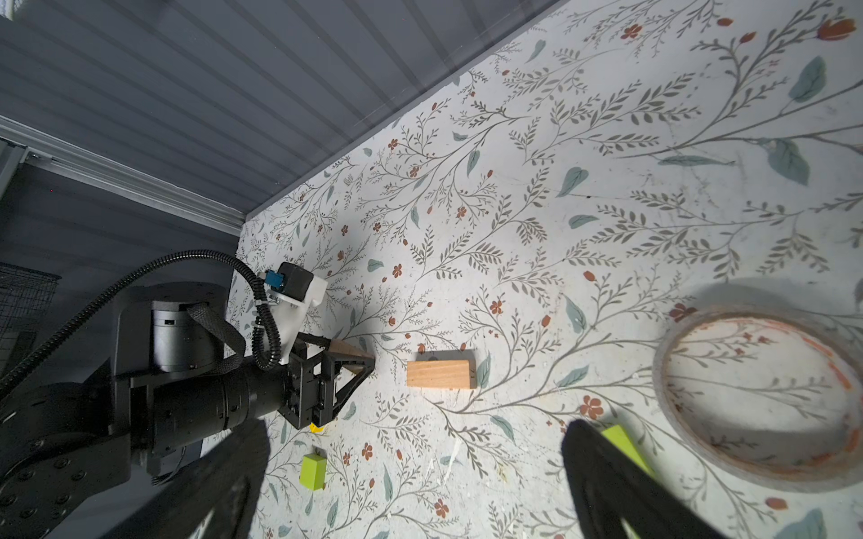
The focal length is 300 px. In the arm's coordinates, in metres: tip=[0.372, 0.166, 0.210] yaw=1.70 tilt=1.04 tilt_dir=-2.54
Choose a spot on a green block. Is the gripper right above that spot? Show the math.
Green block: at (313, 474)
Spot straight below the gripper: (565, 414)
Gap right in the picture ≈ -0.298 m
Gap up in the picture ≈ -0.067 m
Picture right, in the arm's axes = (cos(yaw), sin(yaw)) = (cos(1.70), sin(1.70)) = (-0.129, 0.992)
Picture up, in the arm's axes = (-sin(yaw), cos(yaw)) = (-0.992, -0.129)
Move = gap right × picture right + gap up × picture up = -0.298 × (-0.129, 0.992) + (-0.067) × (-0.992, -0.129) = (0.105, -0.287) m
Target = tip + move = (0.372, 0.166) + (0.105, -0.287) = (0.477, -0.121) m
Distance to move = √(0.105² + (-0.287)²) = 0.306 m
Lined up (within 0.02 m)? 0.306 ≥ 0.02, so no
